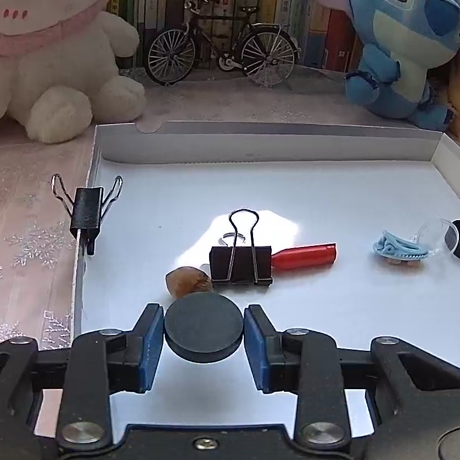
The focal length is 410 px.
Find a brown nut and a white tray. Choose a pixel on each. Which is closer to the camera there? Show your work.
Brown nut: at (185, 281), depth ≈ 19.9 cm
White tray: at (263, 177), depth ≈ 29.6 cm
Compare the depths: 19.9 < 29.6
Closer to the camera: brown nut
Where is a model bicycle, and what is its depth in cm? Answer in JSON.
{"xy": [222, 50], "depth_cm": 44.6}
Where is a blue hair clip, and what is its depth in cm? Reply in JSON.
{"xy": [398, 248], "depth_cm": 23.5}
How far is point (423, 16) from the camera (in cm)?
32.9
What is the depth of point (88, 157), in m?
0.307
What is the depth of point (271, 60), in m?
0.430
